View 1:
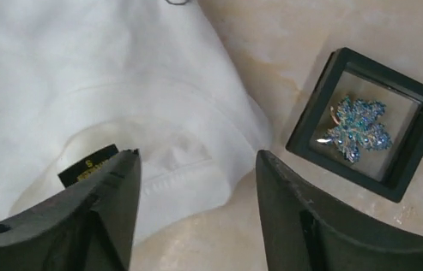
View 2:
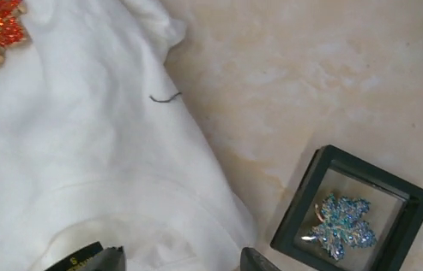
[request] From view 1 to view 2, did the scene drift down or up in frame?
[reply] down
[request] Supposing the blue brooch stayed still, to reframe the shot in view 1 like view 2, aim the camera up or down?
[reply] up
